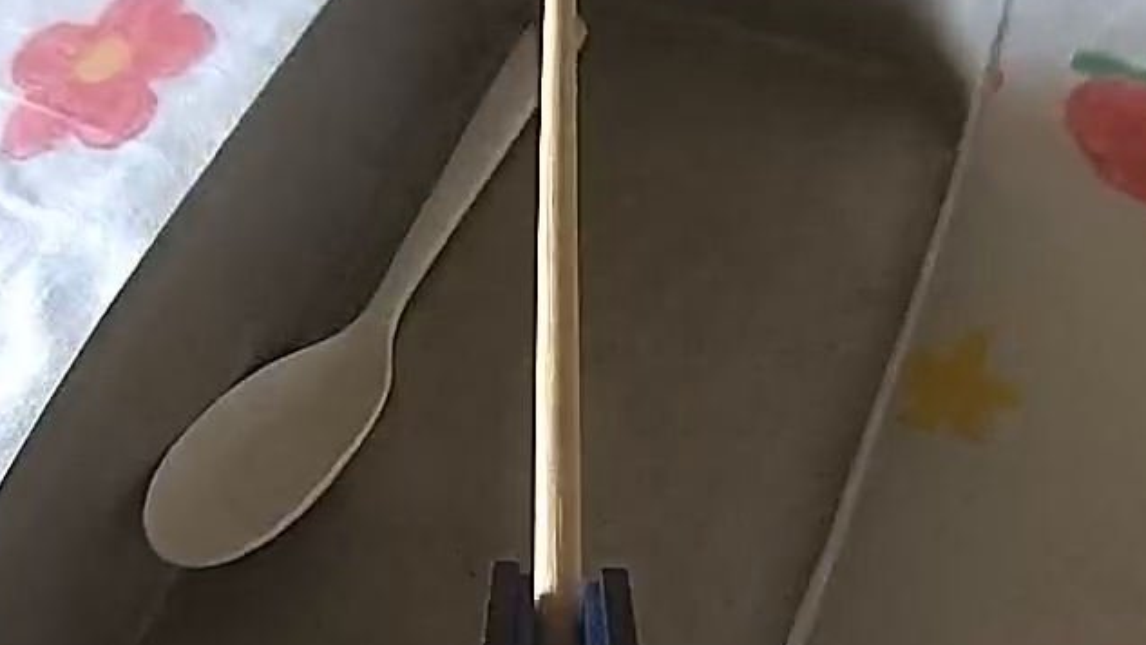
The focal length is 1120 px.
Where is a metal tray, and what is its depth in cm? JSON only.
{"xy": [790, 26], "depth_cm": 24.4}
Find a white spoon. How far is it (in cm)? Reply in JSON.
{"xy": [256, 461], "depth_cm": 19.7}
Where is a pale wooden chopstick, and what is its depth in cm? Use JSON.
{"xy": [558, 566], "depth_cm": 12.2}
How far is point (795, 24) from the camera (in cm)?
24.3
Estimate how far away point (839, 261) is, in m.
0.220
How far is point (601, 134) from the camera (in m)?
0.243
